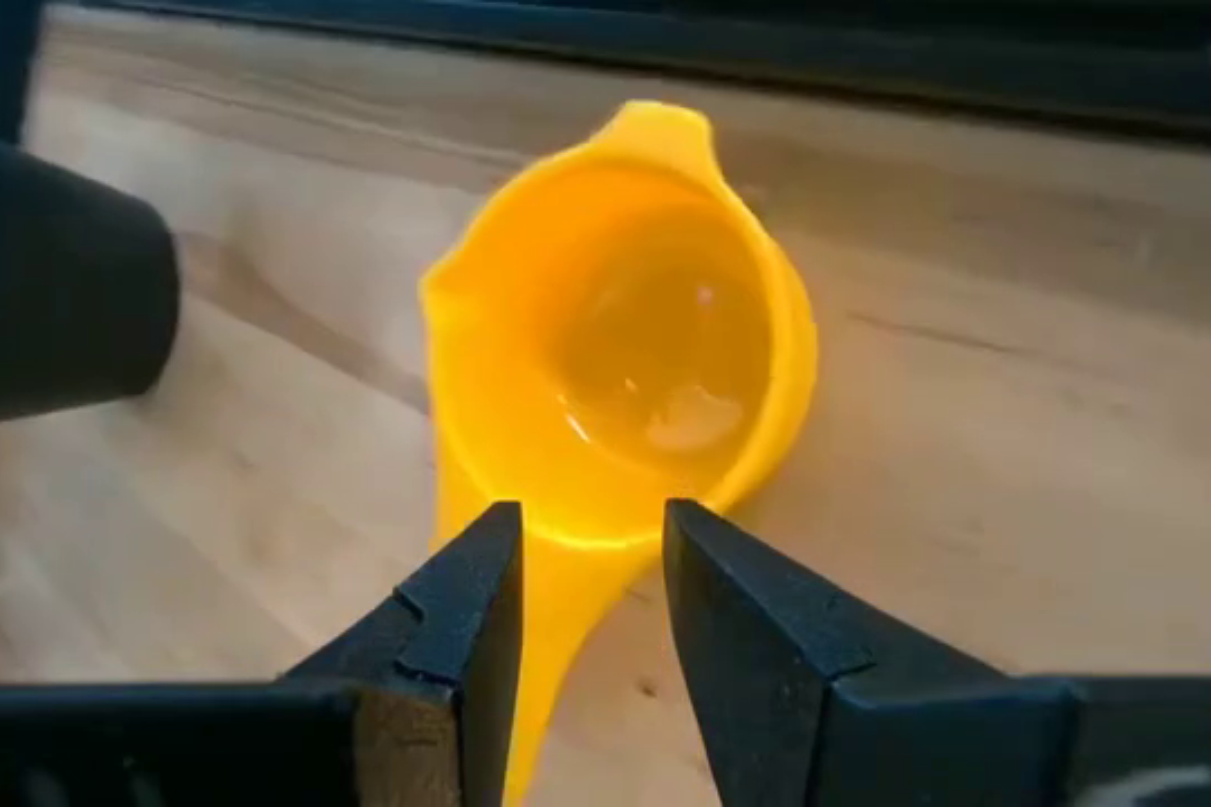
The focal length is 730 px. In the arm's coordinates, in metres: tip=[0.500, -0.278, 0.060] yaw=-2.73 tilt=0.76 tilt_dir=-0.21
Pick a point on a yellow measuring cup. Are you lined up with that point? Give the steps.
Yellow measuring cup: at (615, 294)
Where the gripper would land if it went straight down: (746, 505)
Offset right in the picture: about -0.023 m
Offset up in the picture: about 0.046 m
Picture right, in the arm's axes = (cos(yaw), sin(yaw)) = (cos(-2.73), sin(-2.73)) = (-0.916, -0.400)
Picture up, in the arm's axes = (-sin(yaw), cos(yaw)) = (0.400, -0.916)
Move = offset right * picture right + offset up * picture up = -0.023 * (-0.916, -0.400) + 0.046 * (0.400, -0.916) = (0.039, -0.033) m
Goal = tip + move = (0.500, -0.278) + (0.039, -0.033) = (0.539, -0.311) m
Distance to move = sqrt(0.039^2 + (-0.033)^2) = 0.051 m
Lined up (within 0.02 m)? 0.051 >= 0.02, so no
